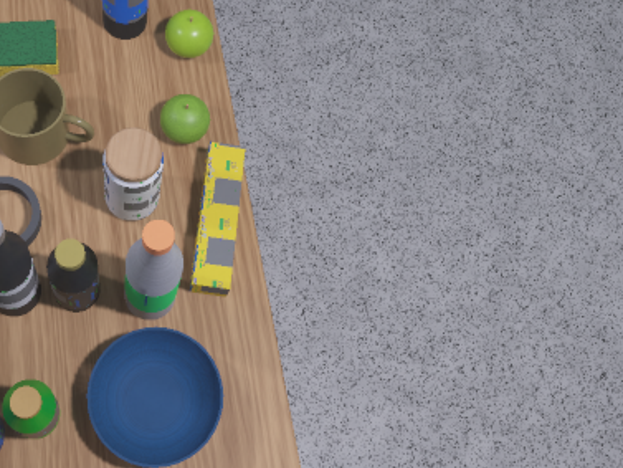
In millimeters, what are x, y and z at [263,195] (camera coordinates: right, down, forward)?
(-116, -91, 1960)

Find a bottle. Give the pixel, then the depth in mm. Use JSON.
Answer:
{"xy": [32, 409], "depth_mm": 791}

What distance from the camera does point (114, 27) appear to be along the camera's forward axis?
103.6 cm

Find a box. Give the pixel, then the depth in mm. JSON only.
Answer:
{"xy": [217, 220], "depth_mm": 971}

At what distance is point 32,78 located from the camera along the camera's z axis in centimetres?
94.7

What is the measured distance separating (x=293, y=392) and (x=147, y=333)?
958mm

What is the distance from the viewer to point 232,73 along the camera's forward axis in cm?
204.6

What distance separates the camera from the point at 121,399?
91.6cm

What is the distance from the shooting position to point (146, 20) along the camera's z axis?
106.1 cm

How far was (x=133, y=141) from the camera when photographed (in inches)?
34.33

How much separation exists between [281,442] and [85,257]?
12.29 inches

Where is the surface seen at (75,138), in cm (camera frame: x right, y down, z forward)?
(-29.1, -11.7, 97.8)

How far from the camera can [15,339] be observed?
91.3 centimetres

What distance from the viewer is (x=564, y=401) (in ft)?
6.439
